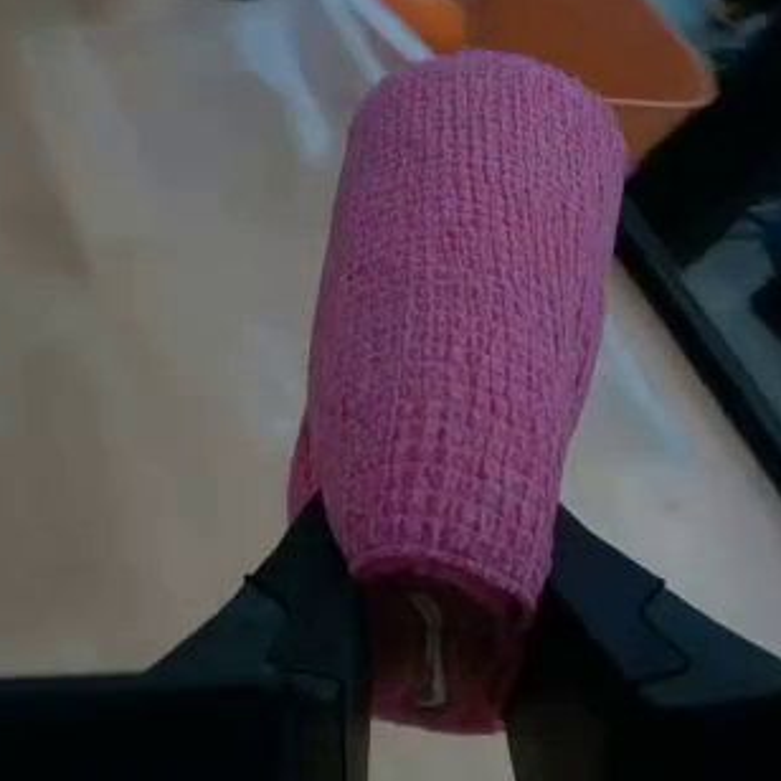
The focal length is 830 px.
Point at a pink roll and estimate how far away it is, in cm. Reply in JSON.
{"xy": [477, 204], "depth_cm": 10.0}
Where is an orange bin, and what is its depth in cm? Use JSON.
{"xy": [556, 8], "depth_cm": 53.6}
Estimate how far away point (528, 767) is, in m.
0.082
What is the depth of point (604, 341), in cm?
49.1
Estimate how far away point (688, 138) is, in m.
0.998
